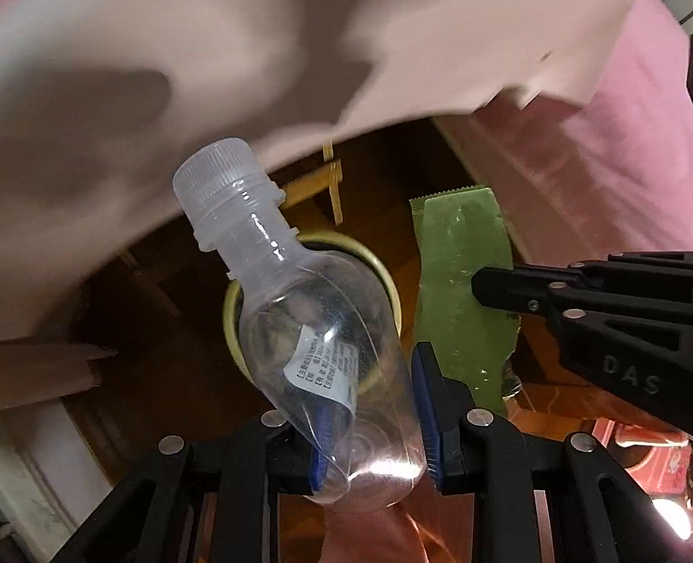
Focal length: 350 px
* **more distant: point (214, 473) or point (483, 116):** Point (483, 116).
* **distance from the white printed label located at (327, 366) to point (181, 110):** 0.104m.
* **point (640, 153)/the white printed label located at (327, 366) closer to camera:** The white printed label located at (327, 366).
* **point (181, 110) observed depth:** 0.106m.
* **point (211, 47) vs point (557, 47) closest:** Point (211, 47).
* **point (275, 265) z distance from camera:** 0.082m.
